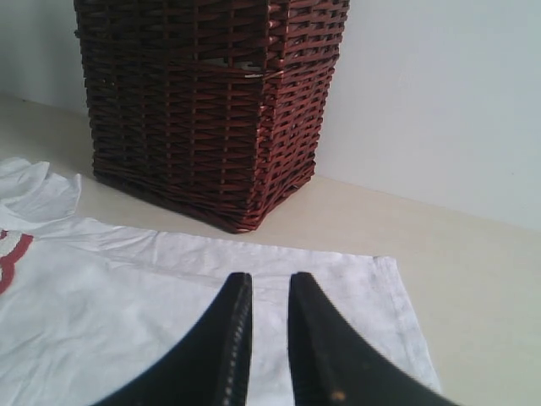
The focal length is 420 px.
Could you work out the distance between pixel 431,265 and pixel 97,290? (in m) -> ~0.379 meters
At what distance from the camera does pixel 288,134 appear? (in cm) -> It's about 50.7 centimeters away.
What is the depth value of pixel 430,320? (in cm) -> About 42.2 centimeters.
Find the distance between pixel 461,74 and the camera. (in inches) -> Approximately 22.2 inches.
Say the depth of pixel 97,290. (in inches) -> Pixel 97,290 sits about 15.7 inches away.
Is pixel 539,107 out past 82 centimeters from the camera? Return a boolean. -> False
